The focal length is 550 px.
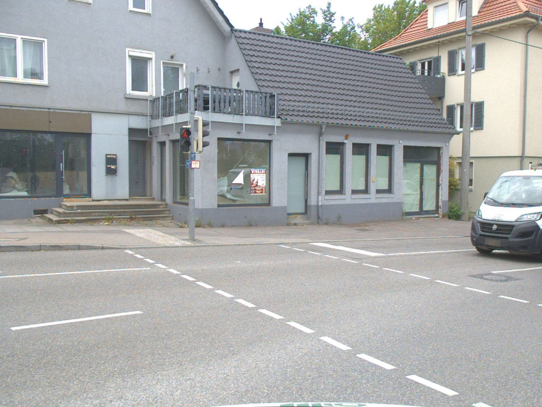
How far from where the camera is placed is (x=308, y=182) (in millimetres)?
19995

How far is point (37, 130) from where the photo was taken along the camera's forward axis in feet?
61.7

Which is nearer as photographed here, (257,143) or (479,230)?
(479,230)

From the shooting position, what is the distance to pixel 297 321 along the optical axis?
6.67 metres

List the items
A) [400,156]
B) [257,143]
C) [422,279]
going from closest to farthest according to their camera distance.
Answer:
1. [422,279]
2. [257,143]
3. [400,156]

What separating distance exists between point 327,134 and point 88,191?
886 centimetres

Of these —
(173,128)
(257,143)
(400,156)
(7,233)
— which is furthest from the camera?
(400,156)

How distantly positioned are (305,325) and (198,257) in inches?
229

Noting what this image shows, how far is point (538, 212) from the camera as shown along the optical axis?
12.7 m

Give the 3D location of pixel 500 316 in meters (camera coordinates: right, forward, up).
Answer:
(3.07, 7.20, -1.45)

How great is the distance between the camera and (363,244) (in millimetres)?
15669

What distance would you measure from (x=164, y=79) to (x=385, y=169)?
9329 millimetres

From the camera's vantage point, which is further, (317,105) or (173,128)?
(317,105)

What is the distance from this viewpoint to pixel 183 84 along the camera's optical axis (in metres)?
21.7

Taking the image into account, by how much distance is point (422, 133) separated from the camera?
22.4 m

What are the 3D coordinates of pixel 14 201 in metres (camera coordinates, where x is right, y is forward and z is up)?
(-8.55, 18.63, 0.06)

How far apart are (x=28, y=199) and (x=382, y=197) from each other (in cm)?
1295

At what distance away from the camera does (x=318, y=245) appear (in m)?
15.0

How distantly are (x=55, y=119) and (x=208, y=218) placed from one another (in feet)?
21.0

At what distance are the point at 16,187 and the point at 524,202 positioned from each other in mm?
16397

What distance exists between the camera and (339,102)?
21450 mm

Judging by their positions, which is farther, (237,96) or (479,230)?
(237,96)

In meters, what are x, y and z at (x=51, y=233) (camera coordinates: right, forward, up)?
(-5.89, 15.01, -0.77)
